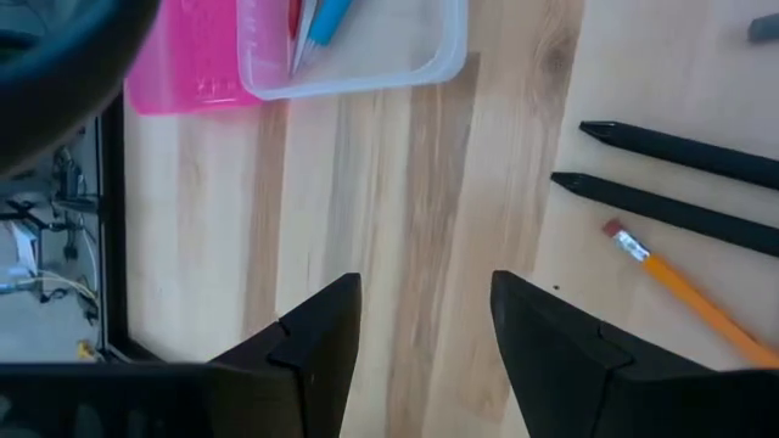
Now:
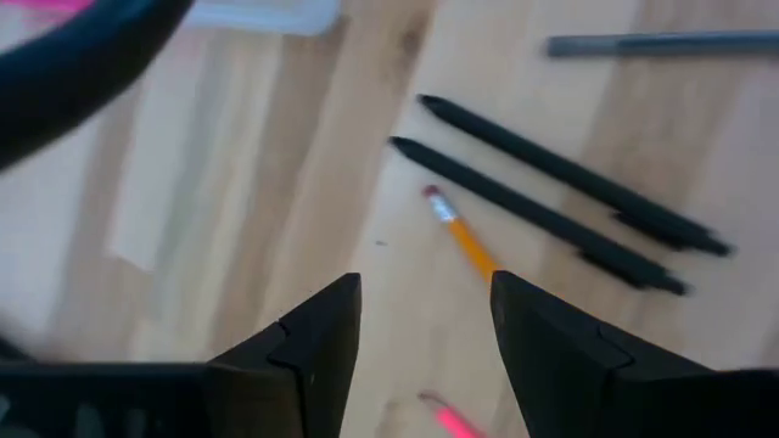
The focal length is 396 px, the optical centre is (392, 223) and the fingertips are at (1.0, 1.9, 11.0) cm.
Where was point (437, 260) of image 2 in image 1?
[630, 303]
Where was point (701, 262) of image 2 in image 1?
out of view
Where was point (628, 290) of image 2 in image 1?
out of view
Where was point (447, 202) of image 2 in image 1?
[635, 239]
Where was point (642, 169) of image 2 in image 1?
out of view
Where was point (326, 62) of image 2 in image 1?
[462, 105]
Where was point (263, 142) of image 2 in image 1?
[407, 197]
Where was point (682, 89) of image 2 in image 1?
out of view
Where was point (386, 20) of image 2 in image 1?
[522, 43]
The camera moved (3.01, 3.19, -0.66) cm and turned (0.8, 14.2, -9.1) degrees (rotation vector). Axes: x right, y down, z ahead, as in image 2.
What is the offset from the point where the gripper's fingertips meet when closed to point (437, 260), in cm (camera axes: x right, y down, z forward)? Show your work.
In image 1: (630, 303)
Lens distortion: small
With the camera's turn undone = (630, 303) rotated by (-0.8, -14.2, 9.1) degrees = (499, 326)
Disparity in y = 326 − 260 = 66 px
Pixels from centre = 326 − 223 = 103 px
Depth = (focal length × move down − pixels from centre × move ahead) ÷ disparity = (396 × 3.19 − 103 × (-0.66)) ÷ 66 = (1263.24 − (-67.98)) ÷ 66 = 1331.22 ÷ 66 = 20.2 cm
Right of the camera = (x − centre x) × depth ÷ focal length = (437 − 392) × 20.2 ÷ 396 = 2.3 cm
Down from the camera = (y − centre y) × depth ÷ focal length = (260 − 223) × 20.2 ÷ 396 = 1.9 cm
Offset = (right, down, depth) − fingertips = (2.3, 1.9, 20.2) − (1.0, 1.9, 11.0) = (1.3, 0.0, 9.2) cm
Would the fingertips close on that exact spot? no
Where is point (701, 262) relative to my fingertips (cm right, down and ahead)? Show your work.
In image 1: out of view, so can't triangulate
Depth ≈ 16.2 cm
Right of the camera ≈ 12.9 cm
Down from the camera ≈ 1.6 cm
Offset = (right, down, depth) − fingertips = (12.9, 1.6, 16.2) − (1.0, 1.9, 11.0) = (11.9, -0.3, 5.2) cm
Would the fingertips close on that exact spot? no
